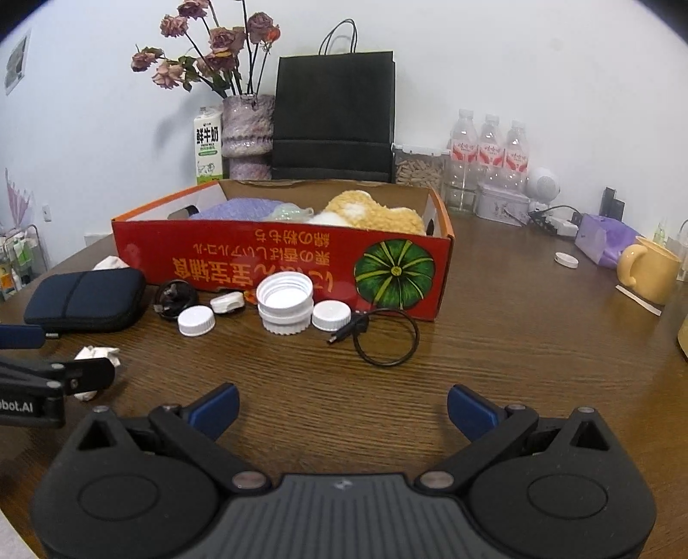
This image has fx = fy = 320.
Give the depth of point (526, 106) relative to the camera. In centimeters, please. Point (526, 106) sits about 54.4cm away.
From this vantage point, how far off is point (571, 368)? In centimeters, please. Around 20.5cm.
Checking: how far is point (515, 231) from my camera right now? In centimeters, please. It's about 52.4cm away.
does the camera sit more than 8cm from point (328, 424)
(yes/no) Yes
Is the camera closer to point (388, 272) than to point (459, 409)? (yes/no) No
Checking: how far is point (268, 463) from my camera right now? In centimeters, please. It's 14.3cm away.
